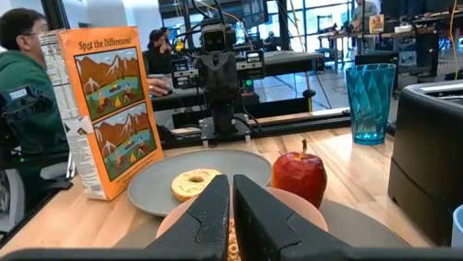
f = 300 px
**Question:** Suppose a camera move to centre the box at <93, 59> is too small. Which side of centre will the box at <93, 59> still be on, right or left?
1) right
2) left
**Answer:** 2) left

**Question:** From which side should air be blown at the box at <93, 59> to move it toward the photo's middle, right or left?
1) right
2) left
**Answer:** 2) left

